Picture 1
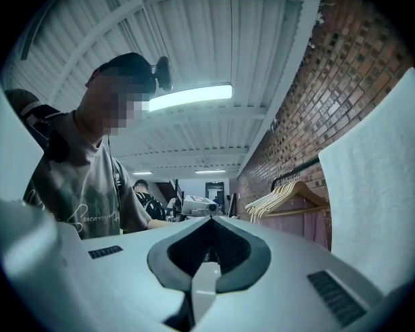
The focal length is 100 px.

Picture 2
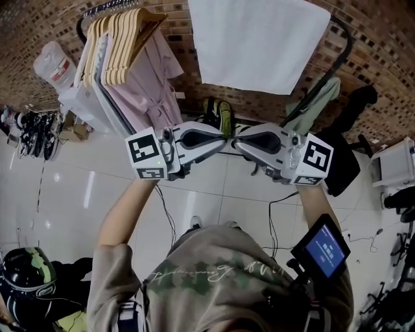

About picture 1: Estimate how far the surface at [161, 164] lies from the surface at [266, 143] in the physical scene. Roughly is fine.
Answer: 396 centimetres
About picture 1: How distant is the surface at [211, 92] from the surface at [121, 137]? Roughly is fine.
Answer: 283 centimetres
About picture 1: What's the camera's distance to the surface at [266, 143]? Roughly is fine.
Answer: 153 centimetres
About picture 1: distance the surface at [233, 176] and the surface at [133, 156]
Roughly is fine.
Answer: 417 centimetres
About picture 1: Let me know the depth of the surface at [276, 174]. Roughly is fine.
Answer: 127 centimetres
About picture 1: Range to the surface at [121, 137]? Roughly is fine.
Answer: 235 centimetres
